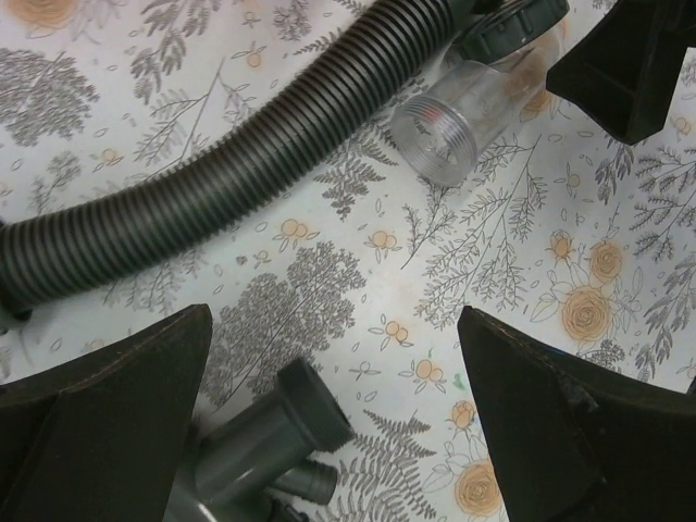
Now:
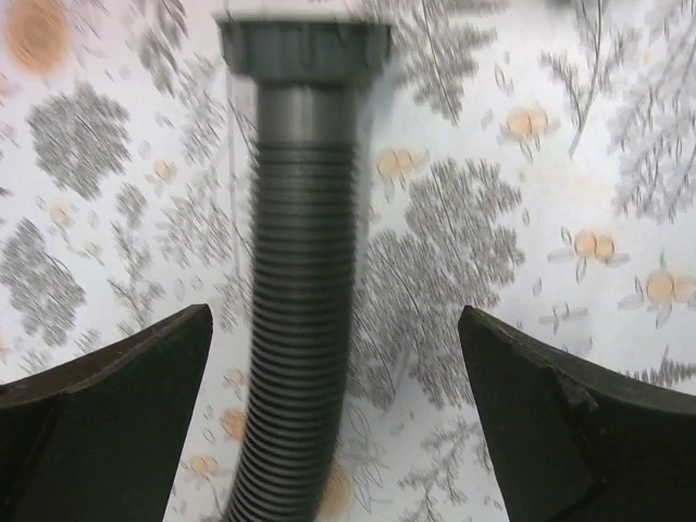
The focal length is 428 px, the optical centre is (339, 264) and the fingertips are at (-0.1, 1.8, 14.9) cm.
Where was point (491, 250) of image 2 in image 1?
[335, 312]
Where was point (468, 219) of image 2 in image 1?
[328, 285]
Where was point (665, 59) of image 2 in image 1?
[463, 237]
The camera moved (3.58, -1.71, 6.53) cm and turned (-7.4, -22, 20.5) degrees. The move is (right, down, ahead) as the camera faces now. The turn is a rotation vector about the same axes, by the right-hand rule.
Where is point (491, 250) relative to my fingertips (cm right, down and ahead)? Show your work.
In image 1: (335, 312)
Lens distortion: small
Corrected for the turn = (335, 312) rotated by (7.4, 22, -20.5) degrees = (512, 226)
Parallax in y = 226 − 250 = -24 px
Pixels from centre = 226 − 264 = -38 px
Depth = (focal length × move down − pixels from centre × move ahead) ÷ parallax = (428 × (-1.71) − (-38) × 6.53) ÷ (-24) = (-731.88 − (-248.14)) ÷ (-24) = -483.74 ÷ (-24) = 20.2 cm
Right of the camera = (x − centre x) × depth ÷ focal length = (491 − 339) × 20.2 ÷ 428 = 7.2 cm
Down from the camera = (y − centre y) × depth ÷ focal length = (250 − 264) × 20.2 ÷ 428 = -0.7 cm
From the fingertips = (right, down, depth) − fingertips = (7.2, -0.7, 20.2) − (-0.1, 1.8, 14.9) = (7.3, -2.5, 5.3) cm
If I closed now, would that point be between the fingertips? no
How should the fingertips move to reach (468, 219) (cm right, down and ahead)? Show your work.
In image 1: (328, 285)
Lens distortion: small
Corrected for the turn = (328, 285) rotated by (7.4, 22, -20.5) degrees = (494, 201)
Parallax in x = 494 − 468 = 26 px
Pixels from centre = 494 − 339 = 155 px
Depth = (focal length × move right − pixels from centre × move ahead) ÷ parallax = (428 × 3.58 − 155 × 6.53) ÷ 26 = (1532.24 − 1012.15) ÷ 26 = 520.09 ÷ 26 = 20.0 cm
Right of the camera = (x − centre x) × depth ÷ focal length = (468 − 339) × 20.0 ÷ 428 = 6.0 cm
Down from the camera = (y − centre y) × depth ÷ focal length = (219 − 264) × 20.0 ÷ 428 = -2.1 cm
From the fingertips = (right, down, depth) − fingertips = (6.0, -2.1, 20.0) − (-0.1, 1.8, 14.9) = (6.1, -3.9, 5.1) cm
If I closed now, would that point be between the fingertips? no
